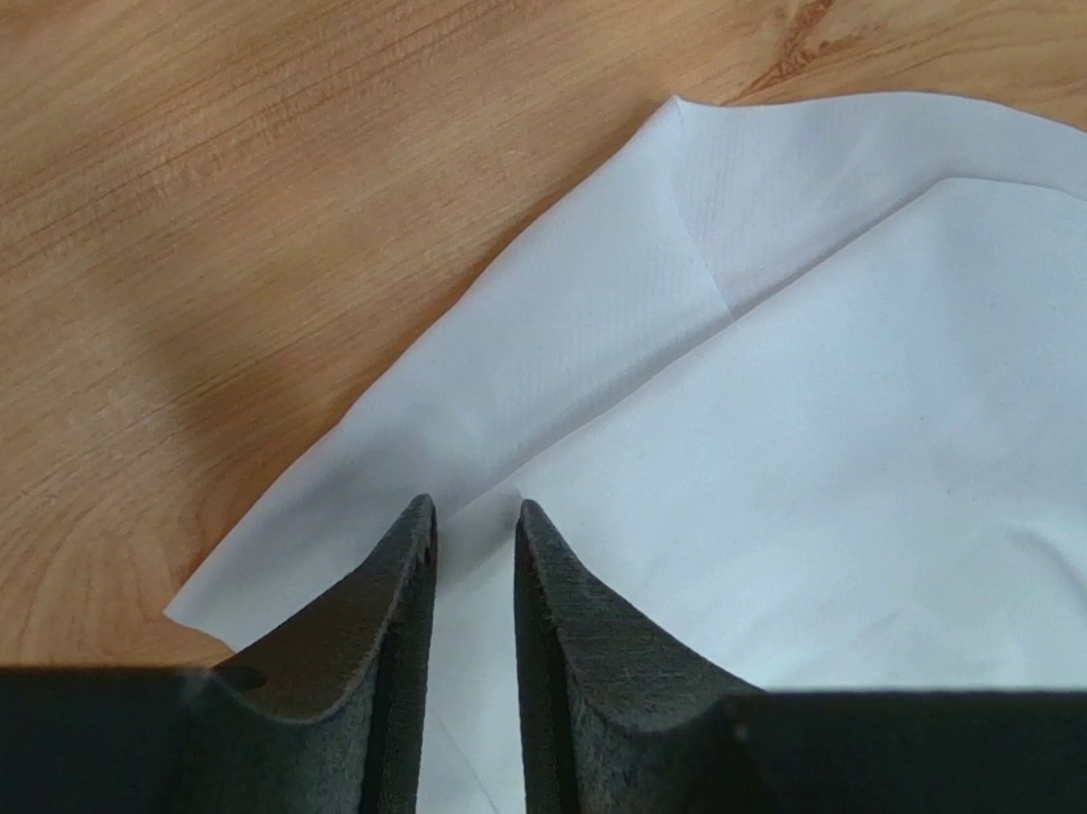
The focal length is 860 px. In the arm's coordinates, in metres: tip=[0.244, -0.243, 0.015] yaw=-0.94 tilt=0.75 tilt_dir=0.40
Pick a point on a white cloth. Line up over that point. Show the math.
White cloth: pixel (910, 428)
Spot straight below the gripper: (467, 512)
Gap right in the picture ≈ 0.092 m
Gap up in the picture ≈ 0.014 m
Picture right, in the arm's axes = (cos(yaw), sin(yaw)) = (cos(-0.94), sin(-0.94)) = (0.590, -0.808)
Picture up, in the arm's axes = (-sin(yaw), cos(yaw)) = (0.808, 0.590)
Move = gap right · picture right + gap up · picture up = 0.092 · (0.590, -0.808) + 0.014 · (0.808, 0.590) = (0.066, -0.066) m
Target = tip + move = (0.244, -0.243) + (0.066, -0.066) = (0.310, -0.309) m
Distance to move = √(0.066² + (-0.066)²) = 0.093 m
Lined up to begin with (within 0.02 m)? 0.093 ≥ 0.02, so no
